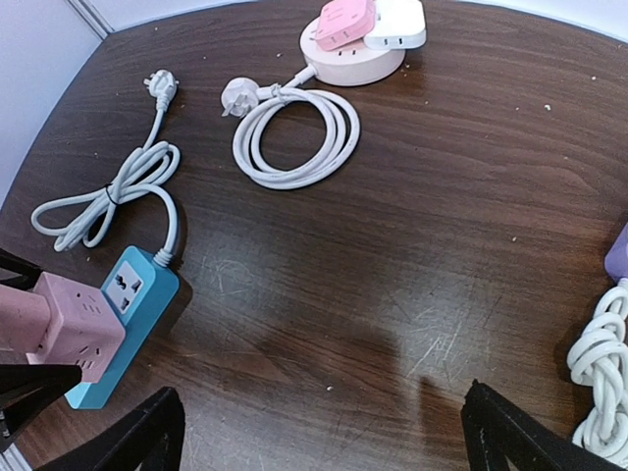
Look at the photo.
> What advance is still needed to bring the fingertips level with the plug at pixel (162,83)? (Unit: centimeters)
31.8 cm.
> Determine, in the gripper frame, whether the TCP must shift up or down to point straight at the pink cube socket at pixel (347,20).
Up.
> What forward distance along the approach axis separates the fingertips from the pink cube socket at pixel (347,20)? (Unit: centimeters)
23.6 cm.
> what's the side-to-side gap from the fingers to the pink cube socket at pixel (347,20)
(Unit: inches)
Right 0.9 in.
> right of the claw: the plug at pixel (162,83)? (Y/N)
N.
